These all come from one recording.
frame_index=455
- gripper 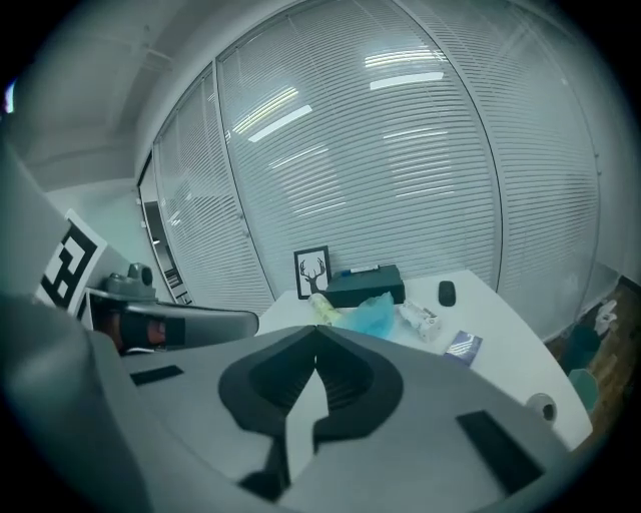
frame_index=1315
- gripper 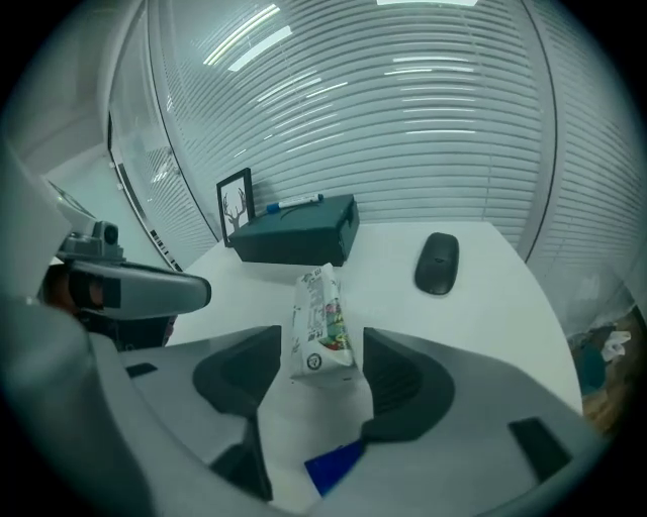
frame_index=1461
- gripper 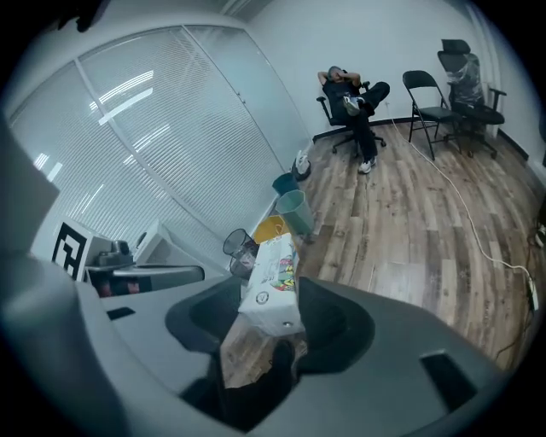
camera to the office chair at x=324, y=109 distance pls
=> 125.2 centimeters
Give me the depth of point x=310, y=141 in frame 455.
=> 50.4 centimeters
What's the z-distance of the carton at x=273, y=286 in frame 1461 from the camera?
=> 9.2 centimeters
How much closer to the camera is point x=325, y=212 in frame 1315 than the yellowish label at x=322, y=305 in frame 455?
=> 17.5 centimeters
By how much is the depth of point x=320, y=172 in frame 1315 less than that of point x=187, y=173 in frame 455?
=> 44.1 centimeters
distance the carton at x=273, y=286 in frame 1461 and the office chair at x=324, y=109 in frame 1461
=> 190.2 centimeters
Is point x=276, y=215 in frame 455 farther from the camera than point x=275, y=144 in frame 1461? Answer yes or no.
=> no
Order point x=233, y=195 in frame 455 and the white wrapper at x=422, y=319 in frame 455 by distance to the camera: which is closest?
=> the white wrapper at x=422, y=319 in frame 455
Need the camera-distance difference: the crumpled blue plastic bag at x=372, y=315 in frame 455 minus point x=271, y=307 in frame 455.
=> -27.2 centimeters
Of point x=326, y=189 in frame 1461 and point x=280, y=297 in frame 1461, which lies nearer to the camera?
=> point x=280, y=297 in frame 1461
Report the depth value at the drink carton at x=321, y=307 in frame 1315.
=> 11.0 centimeters
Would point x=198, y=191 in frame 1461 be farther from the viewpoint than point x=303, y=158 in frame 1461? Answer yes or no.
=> no
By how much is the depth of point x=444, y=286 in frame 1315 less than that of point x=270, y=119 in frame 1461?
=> 119.7 centimeters
